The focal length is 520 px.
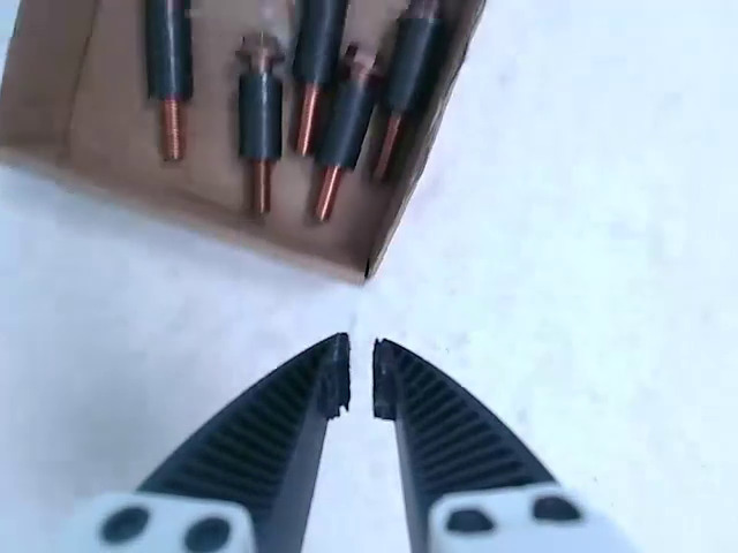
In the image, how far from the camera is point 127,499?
0.249ft

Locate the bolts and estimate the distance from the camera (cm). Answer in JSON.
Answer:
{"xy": [173, 126], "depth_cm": 21.6}

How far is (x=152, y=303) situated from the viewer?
0.24 meters

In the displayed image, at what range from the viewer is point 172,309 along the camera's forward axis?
0.24 meters

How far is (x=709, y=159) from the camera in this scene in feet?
0.73

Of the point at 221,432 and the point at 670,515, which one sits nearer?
the point at 221,432

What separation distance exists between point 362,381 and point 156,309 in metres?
0.10

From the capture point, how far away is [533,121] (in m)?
0.22

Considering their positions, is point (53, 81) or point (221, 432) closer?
point (221, 432)

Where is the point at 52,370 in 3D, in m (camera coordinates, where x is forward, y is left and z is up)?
(0.250, 0.156, -0.045)

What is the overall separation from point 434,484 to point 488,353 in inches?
6.39

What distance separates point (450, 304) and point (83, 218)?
0.559 ft

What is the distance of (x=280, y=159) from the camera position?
0.22 meters

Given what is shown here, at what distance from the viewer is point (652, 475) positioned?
252 millimetres

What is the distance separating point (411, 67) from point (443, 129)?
1.32 inches

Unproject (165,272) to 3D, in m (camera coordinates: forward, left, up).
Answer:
(0.239, 0.097, 0.002)

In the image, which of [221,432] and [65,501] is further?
[65,501]

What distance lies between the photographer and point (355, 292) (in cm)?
23.7
